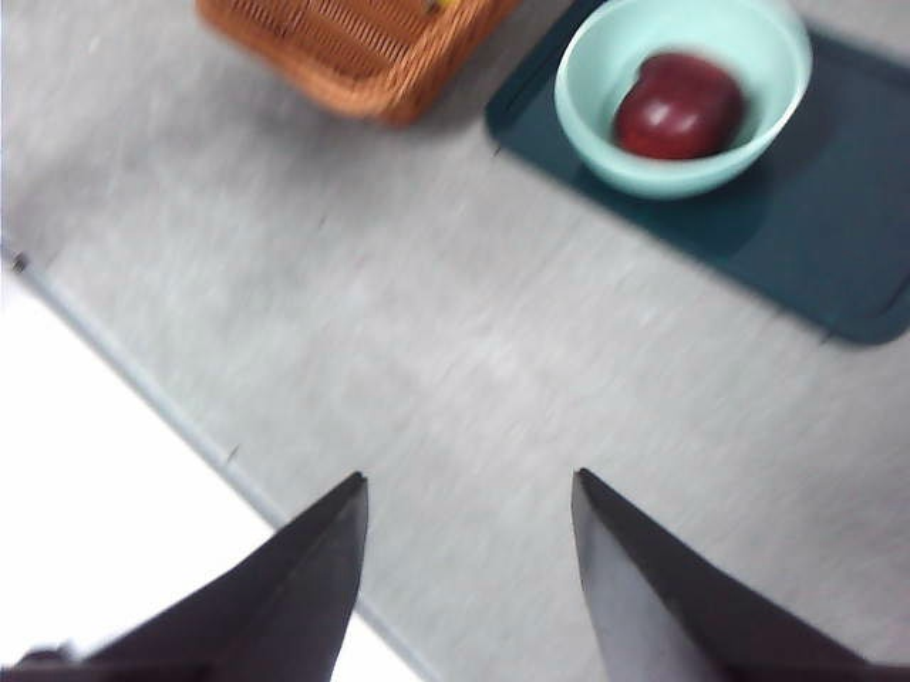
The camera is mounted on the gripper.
Measuring x from the photo's centre, increasing to the left, is the teal bowl @ (757, 39)'s horizontal error negative or positive? -> Negative.
Which half of the photo would you search to find the teal bowl @ (757, 39), right or left? -> Right.
